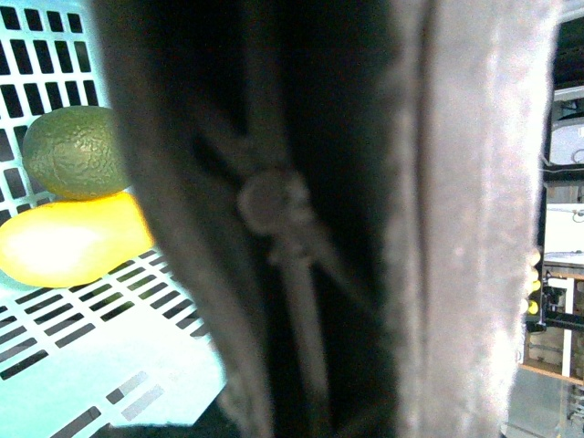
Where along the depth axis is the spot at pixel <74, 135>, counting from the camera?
Approximately 22.6 cm
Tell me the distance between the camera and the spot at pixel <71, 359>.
Approximately 22.1 cm
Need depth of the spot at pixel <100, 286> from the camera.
Approximately 26.8 cm
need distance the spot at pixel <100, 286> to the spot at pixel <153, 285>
Approximately 3.7 cm
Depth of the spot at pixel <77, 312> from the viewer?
Approximately 24.7 cm
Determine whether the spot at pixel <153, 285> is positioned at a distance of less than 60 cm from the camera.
Yes
